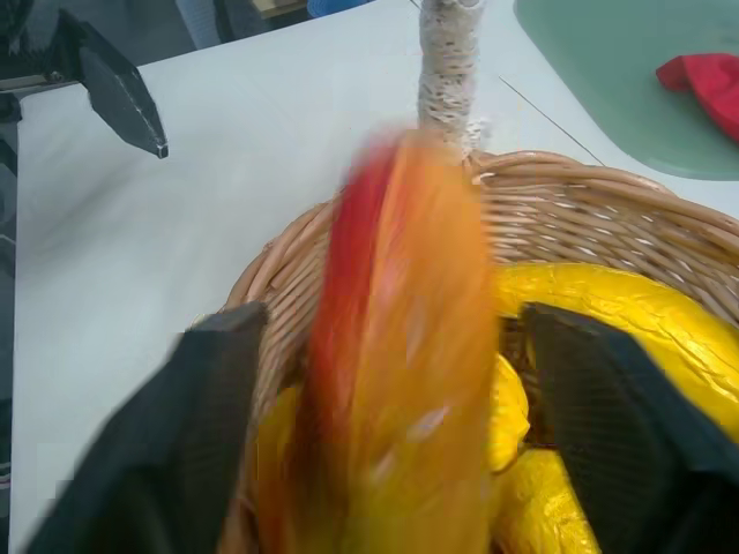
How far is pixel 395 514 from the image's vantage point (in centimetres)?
7.4

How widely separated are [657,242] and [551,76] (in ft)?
0.861

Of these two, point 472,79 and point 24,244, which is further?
point 24,244

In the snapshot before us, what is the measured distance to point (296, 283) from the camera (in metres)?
0.167

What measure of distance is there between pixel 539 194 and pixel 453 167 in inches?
3.86

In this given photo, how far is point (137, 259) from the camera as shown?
0.293 meters

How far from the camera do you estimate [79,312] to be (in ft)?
0.897

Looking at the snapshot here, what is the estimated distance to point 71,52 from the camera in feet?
0.544

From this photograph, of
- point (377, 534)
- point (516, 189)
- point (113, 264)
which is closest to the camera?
point (377, 534)

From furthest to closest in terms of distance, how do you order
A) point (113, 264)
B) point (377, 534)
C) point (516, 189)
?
point (113, 264) > point (516, 189) > point (377, 534)

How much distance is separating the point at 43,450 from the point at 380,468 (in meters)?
0.231

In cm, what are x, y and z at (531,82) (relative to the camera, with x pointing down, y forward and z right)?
(-16.5, 38.5, 14.3)

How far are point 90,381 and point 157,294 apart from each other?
60 millimetres

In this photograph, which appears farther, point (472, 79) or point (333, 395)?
point (472, 79)

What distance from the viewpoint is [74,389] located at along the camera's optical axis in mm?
245

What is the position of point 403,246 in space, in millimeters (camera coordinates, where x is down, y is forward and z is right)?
(-6, 87, 8)

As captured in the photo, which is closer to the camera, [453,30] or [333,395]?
[333,395]

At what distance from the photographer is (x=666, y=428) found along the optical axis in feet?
0.199

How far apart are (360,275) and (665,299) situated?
0.412 feet

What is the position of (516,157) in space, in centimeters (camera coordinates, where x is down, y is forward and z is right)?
(-4.6, 17.5, 5.9)

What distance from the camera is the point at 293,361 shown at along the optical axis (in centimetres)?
16.8

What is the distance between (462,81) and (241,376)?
114 mm

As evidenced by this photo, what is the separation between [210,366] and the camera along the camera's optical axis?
0.227 ft
